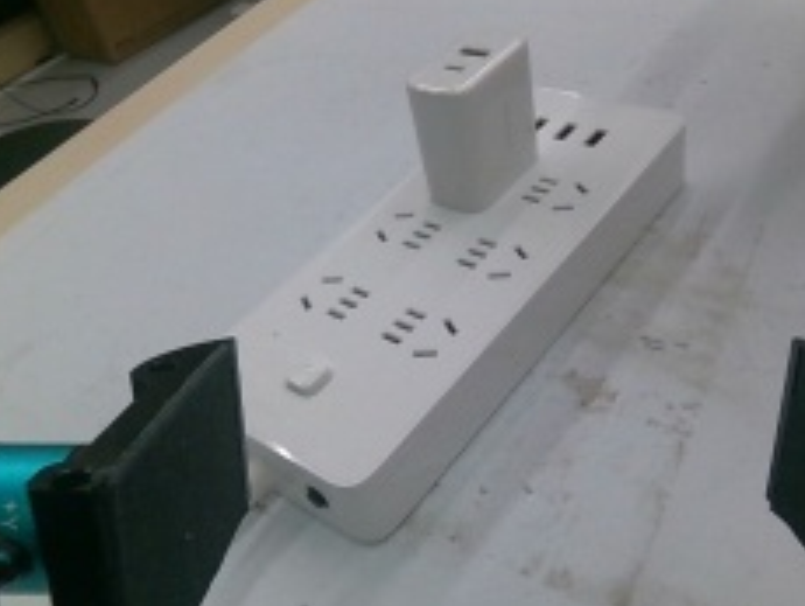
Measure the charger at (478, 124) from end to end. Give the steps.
Real size ≈ 5.3 cm
Edge pixels: (464, 57), (495, 201)
Size in pixels = sqrt((495 - 464)^2 + (201 - 57)^2) = 147 px
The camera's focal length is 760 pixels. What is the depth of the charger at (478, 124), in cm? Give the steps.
Depth = focal length * real size / size in pixels = 760 * 5.3 / 147 = 27.4 cm
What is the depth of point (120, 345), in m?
0.32
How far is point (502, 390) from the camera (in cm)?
25.4
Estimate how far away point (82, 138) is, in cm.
49.5
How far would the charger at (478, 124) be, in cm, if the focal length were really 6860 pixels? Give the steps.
Depth = focal length * real size / size in pixels = 6860 * 5.3 / 147 = 247.3 cm
